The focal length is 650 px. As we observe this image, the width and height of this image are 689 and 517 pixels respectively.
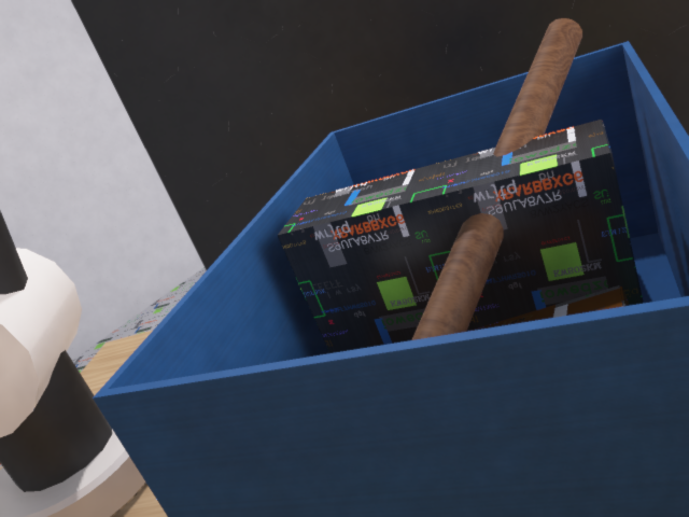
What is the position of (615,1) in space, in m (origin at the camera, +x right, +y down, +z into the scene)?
(0.360, -0.341, 0.857)

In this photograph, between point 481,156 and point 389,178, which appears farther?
point 389,178

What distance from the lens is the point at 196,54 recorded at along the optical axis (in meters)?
0.966

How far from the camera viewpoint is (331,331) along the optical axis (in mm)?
436

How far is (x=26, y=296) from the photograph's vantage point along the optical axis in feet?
1.524

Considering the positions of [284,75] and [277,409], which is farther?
[284,75]

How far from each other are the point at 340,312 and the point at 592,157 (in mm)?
183

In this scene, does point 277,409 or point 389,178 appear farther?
point 389,178

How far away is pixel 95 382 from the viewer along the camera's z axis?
2.348ft

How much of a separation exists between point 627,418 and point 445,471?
0.071 meters

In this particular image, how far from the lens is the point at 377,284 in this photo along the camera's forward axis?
1.343 ft

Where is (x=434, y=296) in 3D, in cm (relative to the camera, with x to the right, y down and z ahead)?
(4.8, 2.1, 34.7)

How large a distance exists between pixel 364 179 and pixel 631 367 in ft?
1.396

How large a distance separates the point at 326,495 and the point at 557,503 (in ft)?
0.305

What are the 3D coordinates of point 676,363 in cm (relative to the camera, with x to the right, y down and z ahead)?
(10.4, 3.3, 20.1)

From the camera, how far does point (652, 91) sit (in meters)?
0.376

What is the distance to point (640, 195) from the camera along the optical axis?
55.2 cm

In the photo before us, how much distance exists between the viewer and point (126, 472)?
49.2cm

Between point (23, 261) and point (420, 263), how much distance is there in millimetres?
317

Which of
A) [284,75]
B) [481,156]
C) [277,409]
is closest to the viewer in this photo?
[277,409]

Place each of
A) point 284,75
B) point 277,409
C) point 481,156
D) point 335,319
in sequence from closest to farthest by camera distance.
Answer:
point 277,409, point 481,156, point 335,319, point 284,75

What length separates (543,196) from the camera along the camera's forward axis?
0.354 metres

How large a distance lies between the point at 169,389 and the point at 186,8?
807mm
